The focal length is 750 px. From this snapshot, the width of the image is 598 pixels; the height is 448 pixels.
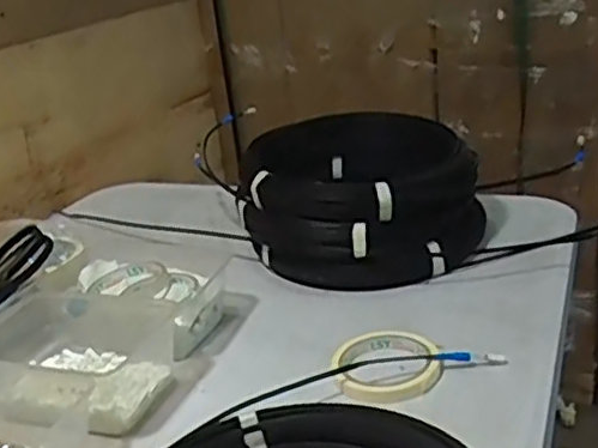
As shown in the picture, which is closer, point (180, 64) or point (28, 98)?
point (28, 98)

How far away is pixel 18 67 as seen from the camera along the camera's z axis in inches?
47.44

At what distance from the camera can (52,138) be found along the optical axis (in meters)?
1.297

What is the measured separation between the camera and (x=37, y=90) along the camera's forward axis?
125.6 centimetres

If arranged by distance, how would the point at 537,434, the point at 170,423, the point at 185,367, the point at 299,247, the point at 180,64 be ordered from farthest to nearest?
the point at 180,64, the point at 299,247, the point at 185,367, the point at 170,423, the point at 537,434

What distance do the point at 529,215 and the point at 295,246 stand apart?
0.336 m

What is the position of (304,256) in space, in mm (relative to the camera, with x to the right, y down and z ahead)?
(7, 36, 824)

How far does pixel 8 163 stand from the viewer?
121.3 cm

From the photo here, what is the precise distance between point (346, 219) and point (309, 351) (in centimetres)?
14.5

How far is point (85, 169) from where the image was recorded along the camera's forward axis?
4.491ft

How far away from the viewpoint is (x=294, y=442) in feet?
1.883

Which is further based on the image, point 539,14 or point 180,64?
point 180,64

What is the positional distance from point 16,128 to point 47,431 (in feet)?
2.286

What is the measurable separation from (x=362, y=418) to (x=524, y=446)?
0.437ft

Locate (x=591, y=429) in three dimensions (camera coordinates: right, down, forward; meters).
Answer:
(0.639, 0.449, 1.625)

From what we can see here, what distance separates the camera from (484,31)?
4.900ft

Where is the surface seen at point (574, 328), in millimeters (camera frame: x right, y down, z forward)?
(598, 228, 1616)

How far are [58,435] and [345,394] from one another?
0.248 m

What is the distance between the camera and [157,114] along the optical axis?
1603mm

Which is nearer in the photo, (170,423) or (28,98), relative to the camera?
(170,423)

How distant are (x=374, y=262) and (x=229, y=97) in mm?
1046

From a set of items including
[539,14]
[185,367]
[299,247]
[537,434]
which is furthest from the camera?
[539,14]

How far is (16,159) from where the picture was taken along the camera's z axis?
4.023 feet
